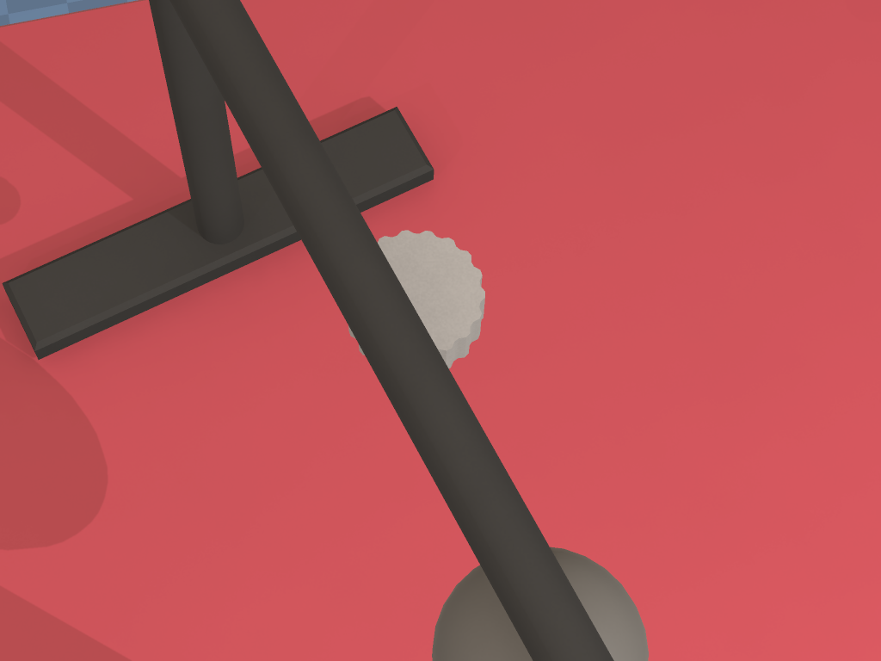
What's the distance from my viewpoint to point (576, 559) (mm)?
I'd say 526 millimeters.

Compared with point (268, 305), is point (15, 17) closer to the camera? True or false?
false

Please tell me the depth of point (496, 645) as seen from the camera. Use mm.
Looks like 508 millimeters.

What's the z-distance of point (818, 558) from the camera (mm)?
Its depth is about 704 millimeters.

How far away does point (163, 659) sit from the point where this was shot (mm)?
Roughly 687 millimeters from the viewpoint.

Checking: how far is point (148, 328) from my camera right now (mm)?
It's 735 millimeters away.

